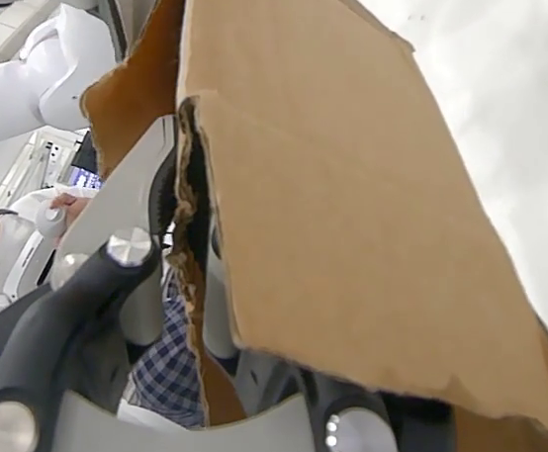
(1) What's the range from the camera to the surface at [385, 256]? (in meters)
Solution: Approximately 0.088 meters.
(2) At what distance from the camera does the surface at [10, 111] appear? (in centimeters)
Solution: That's 43.2 centimeters.
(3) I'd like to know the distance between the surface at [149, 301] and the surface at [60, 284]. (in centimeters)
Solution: The distance is about 1.6 centimeters.
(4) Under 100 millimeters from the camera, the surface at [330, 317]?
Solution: Yes.
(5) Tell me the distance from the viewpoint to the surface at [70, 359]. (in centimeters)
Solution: The depth is 7.1 centimeters.
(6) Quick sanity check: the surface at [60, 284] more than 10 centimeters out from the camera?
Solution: No.
